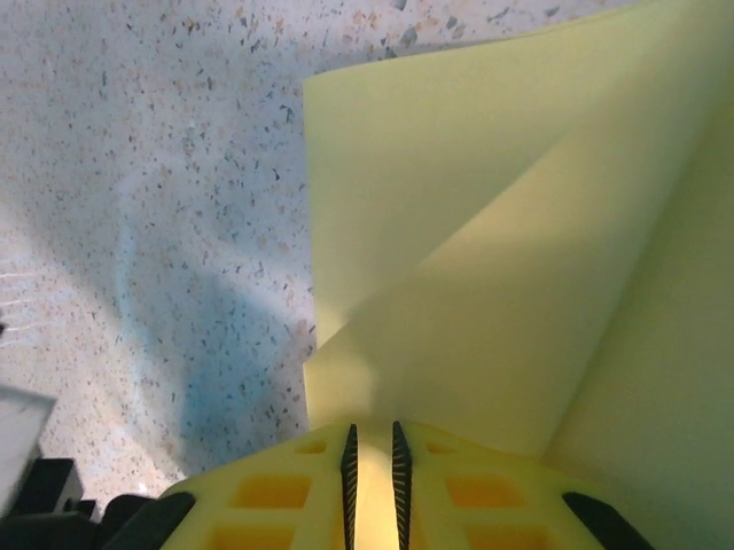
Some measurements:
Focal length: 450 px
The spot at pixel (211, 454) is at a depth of 0.157 m.
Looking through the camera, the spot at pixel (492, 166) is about 0.071 m away.
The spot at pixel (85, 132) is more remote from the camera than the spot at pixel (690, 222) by 0.128 m.
